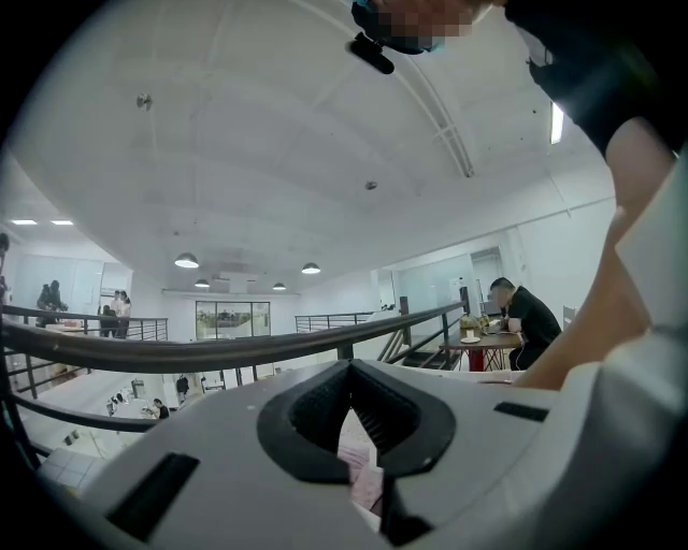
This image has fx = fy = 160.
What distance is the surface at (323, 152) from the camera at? 2.279 m
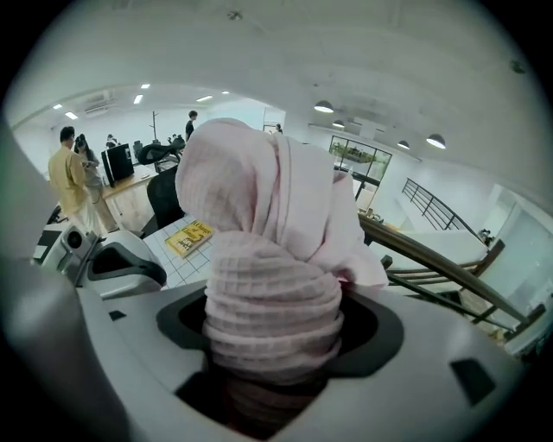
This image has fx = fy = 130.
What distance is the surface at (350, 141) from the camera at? 5.854 m
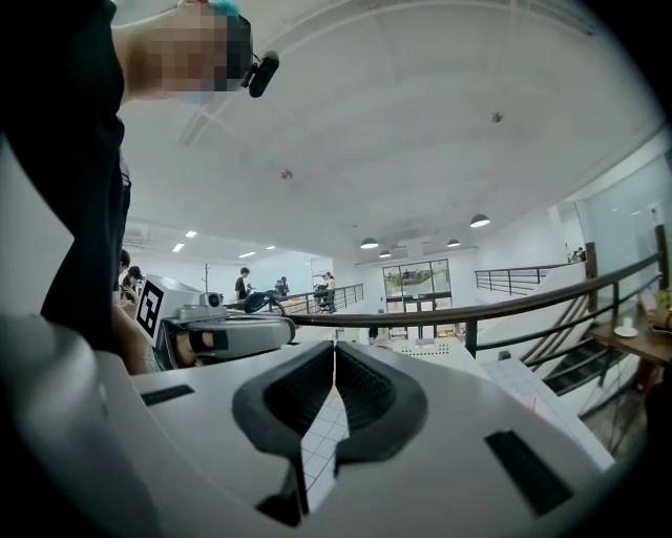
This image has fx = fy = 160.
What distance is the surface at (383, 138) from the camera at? 2.287 m
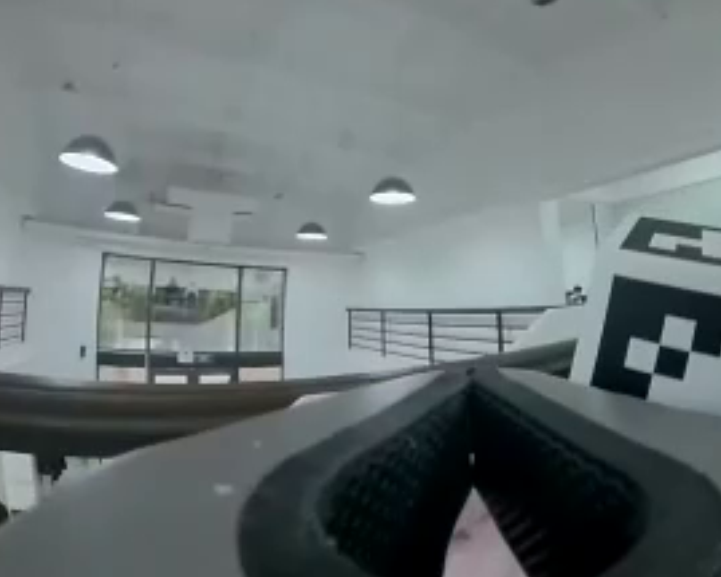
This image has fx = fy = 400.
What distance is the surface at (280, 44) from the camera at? 3.562 m
